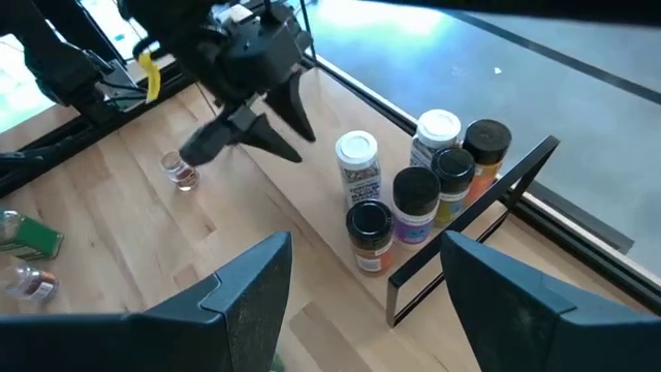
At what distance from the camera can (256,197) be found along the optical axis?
0.52 m

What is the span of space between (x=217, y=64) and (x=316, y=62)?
1.186ft

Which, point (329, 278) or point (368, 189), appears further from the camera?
point (329, 278)

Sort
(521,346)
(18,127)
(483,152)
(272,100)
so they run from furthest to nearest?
(18,127)
(272,100)
(483,152)
(521,346)

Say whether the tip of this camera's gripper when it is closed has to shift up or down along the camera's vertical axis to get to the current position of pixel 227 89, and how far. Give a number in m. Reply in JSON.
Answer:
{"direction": "up", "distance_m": 0.108}

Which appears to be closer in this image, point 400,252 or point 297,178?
point 400,252

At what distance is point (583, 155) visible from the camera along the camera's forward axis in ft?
4.53

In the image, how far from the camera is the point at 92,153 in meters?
0.63

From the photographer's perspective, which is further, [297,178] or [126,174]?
[126,174]

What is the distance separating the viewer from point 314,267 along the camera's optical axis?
451 mm

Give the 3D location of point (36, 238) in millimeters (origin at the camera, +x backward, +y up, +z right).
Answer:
(-483, -74, -439)

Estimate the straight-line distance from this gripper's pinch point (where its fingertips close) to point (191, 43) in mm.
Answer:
262

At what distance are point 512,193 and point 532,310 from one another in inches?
14.51

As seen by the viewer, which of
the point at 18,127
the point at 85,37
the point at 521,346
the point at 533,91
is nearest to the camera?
the point at 521,346

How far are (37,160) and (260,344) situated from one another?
743 mm

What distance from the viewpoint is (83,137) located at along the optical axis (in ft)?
2.06

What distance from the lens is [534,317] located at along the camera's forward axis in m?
0.06

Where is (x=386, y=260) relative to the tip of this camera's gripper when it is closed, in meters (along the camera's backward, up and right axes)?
(-0.252, -0.061, 0.043)

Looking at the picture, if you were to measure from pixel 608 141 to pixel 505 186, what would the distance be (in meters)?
1.52

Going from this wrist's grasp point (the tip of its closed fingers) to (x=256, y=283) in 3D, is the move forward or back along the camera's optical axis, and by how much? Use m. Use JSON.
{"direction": "back", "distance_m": 0.037}

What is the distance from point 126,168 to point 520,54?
1903 mm

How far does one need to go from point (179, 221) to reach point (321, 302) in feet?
0.86

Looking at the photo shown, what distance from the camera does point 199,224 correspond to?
1.675 ft

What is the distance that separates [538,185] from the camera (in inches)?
31.83

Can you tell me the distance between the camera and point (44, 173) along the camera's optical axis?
24.26 inches

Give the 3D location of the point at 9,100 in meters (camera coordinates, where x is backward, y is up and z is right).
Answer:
(-0.754, 0.197, -0.743)

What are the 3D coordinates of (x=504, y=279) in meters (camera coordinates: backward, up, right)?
(-0.072, -0.020, 0.036)
